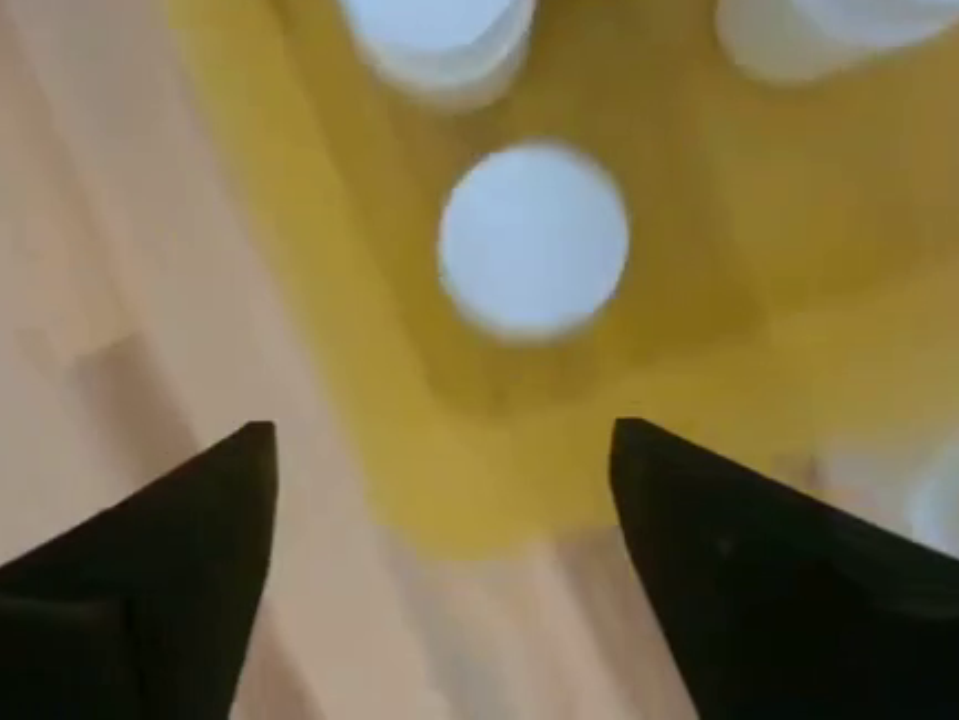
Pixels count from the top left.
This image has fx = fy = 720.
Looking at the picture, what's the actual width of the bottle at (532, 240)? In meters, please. 0.035
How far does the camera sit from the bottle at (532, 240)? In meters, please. 0.136
